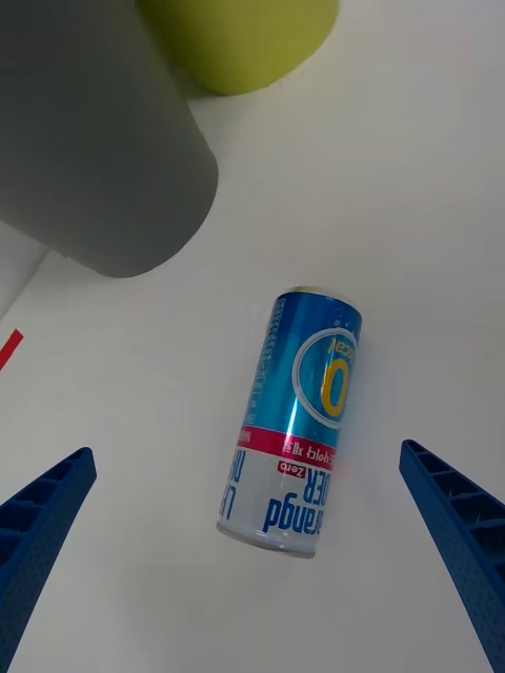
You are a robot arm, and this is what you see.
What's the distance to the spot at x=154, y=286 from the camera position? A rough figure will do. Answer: 35 cm
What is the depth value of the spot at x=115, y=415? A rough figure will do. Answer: 32 cm
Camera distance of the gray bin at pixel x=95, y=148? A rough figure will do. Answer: 25 cm
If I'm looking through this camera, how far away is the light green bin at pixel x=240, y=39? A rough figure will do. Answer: 34 cm
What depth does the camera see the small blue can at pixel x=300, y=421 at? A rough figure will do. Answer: 20 cm
